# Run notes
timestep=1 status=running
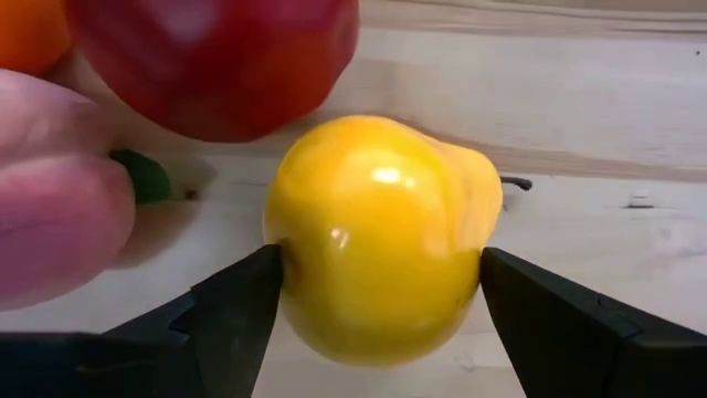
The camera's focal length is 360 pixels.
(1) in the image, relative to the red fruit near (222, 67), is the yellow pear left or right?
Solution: right
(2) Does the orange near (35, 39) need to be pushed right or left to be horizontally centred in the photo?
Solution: right
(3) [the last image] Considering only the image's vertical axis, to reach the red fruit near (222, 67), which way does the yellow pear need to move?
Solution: up
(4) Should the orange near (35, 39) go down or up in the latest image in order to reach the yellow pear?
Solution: down
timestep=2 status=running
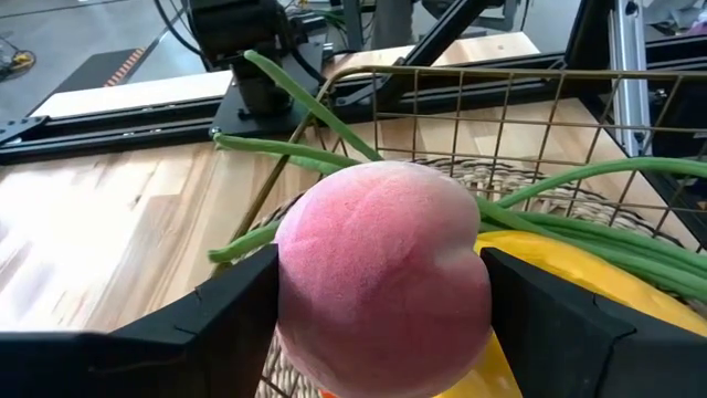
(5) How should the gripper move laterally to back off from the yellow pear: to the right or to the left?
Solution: left
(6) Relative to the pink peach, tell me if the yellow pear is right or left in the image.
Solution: right
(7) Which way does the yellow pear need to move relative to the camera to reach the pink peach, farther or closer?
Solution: closer
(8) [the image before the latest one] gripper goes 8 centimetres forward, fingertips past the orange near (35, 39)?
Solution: yep
